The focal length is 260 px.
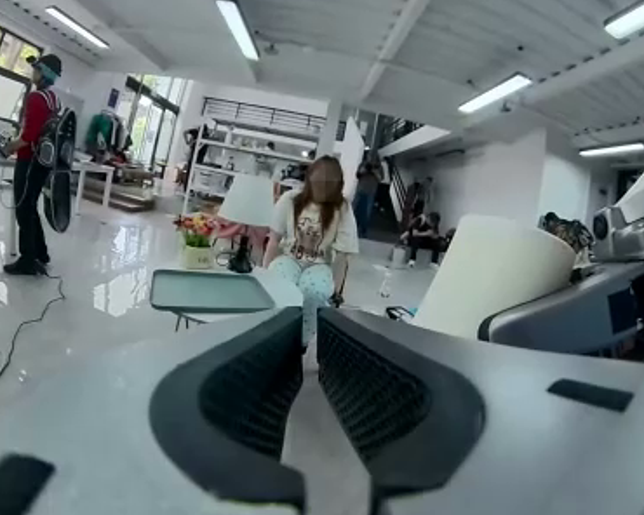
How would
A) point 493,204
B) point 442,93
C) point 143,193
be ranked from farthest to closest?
point 493,204 > point 143,193 > point 442,93

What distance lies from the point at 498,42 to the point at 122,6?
14.954 feet

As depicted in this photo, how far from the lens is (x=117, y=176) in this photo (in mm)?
4132

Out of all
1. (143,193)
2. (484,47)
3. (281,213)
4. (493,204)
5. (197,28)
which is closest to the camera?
(281,213)

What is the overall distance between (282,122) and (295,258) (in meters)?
3.717

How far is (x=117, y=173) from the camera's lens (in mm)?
4100

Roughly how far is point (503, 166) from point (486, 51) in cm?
292.8

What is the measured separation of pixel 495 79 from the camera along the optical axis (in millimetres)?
2530

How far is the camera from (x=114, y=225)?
2.933 metres

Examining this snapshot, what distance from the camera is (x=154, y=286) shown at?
0.676 m

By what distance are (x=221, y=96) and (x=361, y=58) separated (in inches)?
114.23

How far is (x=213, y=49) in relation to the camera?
2.893 m

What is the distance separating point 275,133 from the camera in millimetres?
3929

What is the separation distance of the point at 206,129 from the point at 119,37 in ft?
6.653

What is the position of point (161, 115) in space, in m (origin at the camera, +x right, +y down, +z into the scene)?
(-3.243, -2.647, 4.148)

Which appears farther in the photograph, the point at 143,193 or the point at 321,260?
the point at 143,193

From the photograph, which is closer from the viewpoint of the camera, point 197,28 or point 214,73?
point 197,28

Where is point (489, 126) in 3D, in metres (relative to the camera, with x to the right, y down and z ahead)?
(3.220, -2.274, 4.033)

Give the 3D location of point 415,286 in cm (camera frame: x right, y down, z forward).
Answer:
(128.9, 43.2, 367.5)

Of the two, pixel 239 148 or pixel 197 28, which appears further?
pixel 239 148

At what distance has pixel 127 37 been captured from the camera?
93.57 inches

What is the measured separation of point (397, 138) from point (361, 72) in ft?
7.420

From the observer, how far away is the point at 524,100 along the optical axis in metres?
2.641
